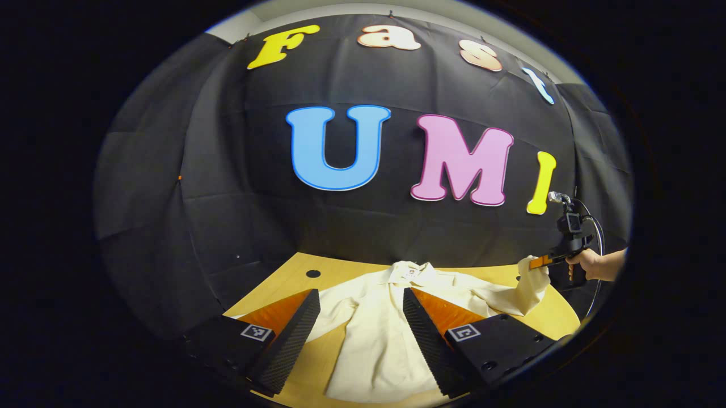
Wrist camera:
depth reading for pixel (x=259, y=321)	79mm
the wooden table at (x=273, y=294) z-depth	443mm
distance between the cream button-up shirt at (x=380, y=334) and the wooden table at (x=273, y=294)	338mm
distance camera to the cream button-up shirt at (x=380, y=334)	315mm
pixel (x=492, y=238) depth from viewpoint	574mm
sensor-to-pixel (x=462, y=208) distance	549mm
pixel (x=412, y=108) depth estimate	466mm
